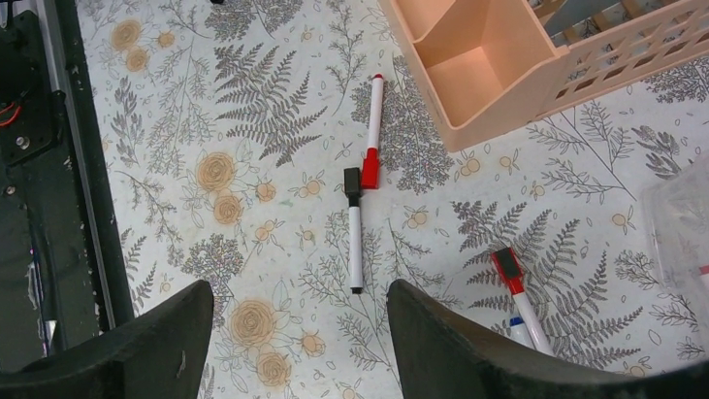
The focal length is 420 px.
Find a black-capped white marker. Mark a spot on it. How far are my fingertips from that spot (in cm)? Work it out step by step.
Where the fingertips would meet: pixel (299, 289), depth ≈ 14.9 cm
Black-capped white marker: pixel (353, 172), depth ≈ 35.0 cm
Forward = object depth - fingertip depth = 35.0 - 14.9 = 20.1 cm
Right of the fingertips ≈ 4.4 cm
Down from the fingertips ≈ -7.3 cm
Straight-line distance = √(forward² + right² + down²) = √(20.1² + 4.4² + (-7.3)²) = 21.8 cm
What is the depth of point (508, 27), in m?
0.294
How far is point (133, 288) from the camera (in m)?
0.393
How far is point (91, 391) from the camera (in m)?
0.065
